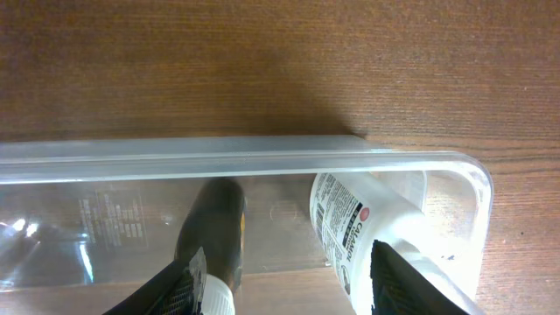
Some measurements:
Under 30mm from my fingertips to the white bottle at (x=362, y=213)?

no

